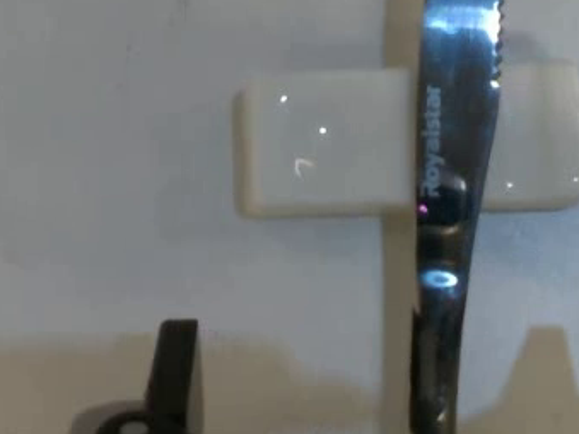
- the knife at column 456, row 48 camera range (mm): 222
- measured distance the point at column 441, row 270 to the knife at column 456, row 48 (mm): 48
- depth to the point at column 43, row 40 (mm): 246
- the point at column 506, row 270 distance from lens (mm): 239
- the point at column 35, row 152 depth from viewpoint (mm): 243
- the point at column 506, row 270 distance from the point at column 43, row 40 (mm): 122
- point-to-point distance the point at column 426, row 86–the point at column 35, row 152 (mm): 93
